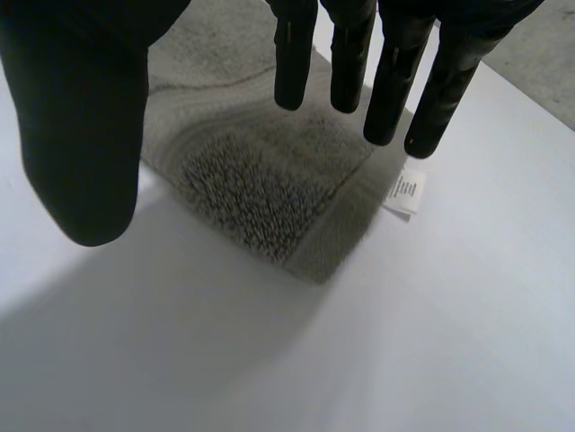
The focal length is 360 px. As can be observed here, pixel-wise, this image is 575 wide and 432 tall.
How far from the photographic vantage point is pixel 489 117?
47.9cm

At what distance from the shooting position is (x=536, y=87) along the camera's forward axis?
555 millimetres

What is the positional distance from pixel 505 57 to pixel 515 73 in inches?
1.21

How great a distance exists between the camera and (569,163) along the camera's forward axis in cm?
49.7

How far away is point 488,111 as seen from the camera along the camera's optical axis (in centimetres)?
48.8

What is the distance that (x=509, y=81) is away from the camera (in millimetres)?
568

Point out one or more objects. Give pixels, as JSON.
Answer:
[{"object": "small white label", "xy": [406, 191]}]

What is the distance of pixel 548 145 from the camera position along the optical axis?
503 millimetres

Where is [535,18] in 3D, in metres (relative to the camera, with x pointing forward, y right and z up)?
(0.515, 0.368, 0.286)

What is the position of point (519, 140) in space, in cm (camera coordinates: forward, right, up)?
(48.0, 32.2, 9.9)

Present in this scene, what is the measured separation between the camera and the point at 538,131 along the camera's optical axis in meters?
0.514

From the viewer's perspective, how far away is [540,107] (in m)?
0.559
